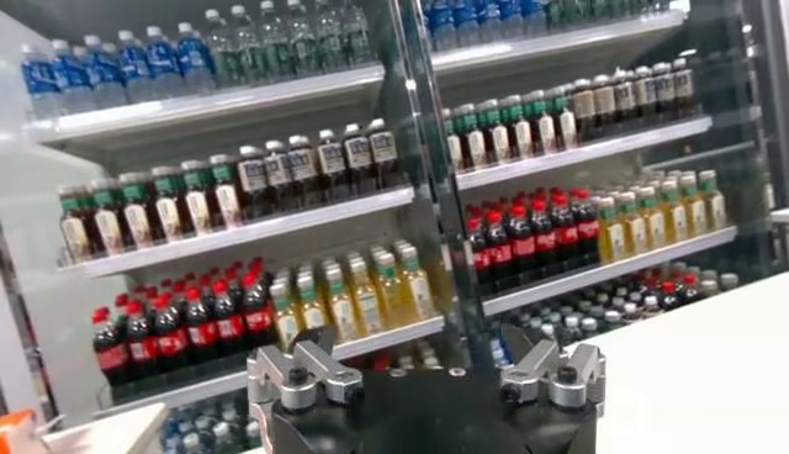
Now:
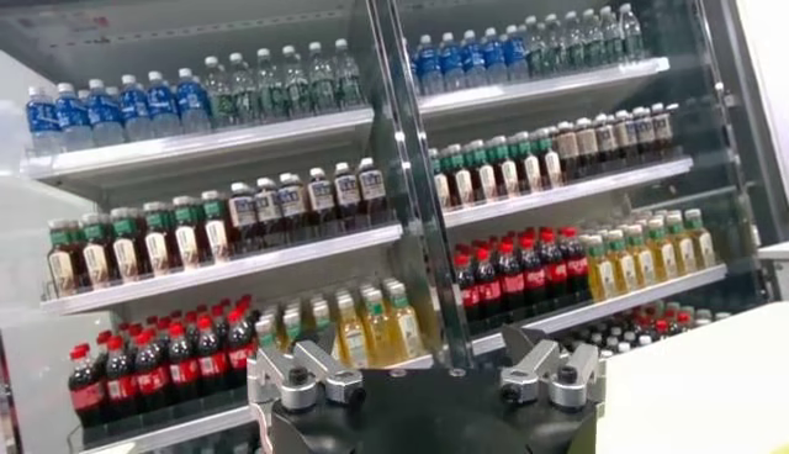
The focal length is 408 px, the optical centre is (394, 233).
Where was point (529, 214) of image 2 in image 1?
[541, 175]
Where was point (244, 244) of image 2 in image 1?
[256, 209]
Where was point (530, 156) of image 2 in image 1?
[545, 115]
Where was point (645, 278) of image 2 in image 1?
[655, 240]
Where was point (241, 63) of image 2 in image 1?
[243, 17]
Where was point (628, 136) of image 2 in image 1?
[646, 94]
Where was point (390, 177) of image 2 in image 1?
[401, 138]
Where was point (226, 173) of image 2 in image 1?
[234, 133]
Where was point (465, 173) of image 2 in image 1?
[478, 134]
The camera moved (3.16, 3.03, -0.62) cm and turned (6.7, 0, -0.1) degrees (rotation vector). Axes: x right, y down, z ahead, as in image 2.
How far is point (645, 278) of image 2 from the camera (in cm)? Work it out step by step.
Match in image 1: (655, 240)
Lens distortion: small
With the camera's turn undone = (655, 240) rotated by (-6.7, 0, 0.1) degrees = (657, 289)
Parallax in x = 657 - 645 = 12 px
Pixels from centre = 657 - 394 = 263 px
Depth = (focal length * move right - pixels from centre * move ahead) / parallax = (408 * 3.16 - 263 * (-0.62)) / 12 = (1289.28 - (-163.06)) / 12 = 1452.34 / 12 = 121.0 cm
